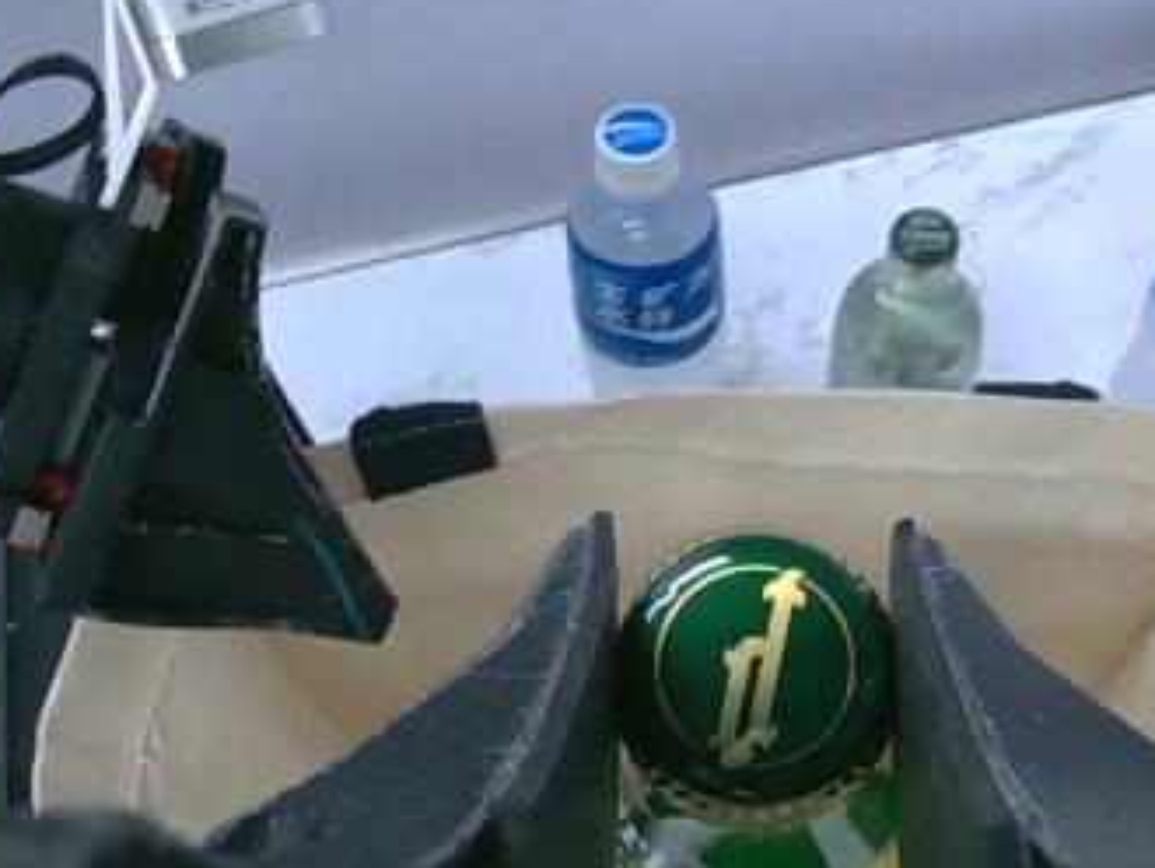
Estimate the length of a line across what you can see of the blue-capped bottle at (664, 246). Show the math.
True span ≈ 5.9 cm
Endpoints: (568, 254), (718, 242)
Span in pixels = √((718 - 568)² + (254 - 242)²) = 150 px
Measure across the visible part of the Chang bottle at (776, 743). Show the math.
True span ≈ 1.7 cm
Endpoints: (629, 746), (888, 741)
Span in pixels = √((888 - 629)² + (746 - 741)²) = 259 px
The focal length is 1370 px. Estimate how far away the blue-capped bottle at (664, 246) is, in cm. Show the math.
Distance = focal length × true span / span in pixels = 1370 × 5.9 / 150 = 53.9 cm
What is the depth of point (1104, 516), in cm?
41.8
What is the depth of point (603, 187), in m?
0.523
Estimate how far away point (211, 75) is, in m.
0.668
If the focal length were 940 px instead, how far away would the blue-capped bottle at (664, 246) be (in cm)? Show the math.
Distance = focal length × true span / span in pixels = 940 × 5.9 / 150 = 37.0 cm
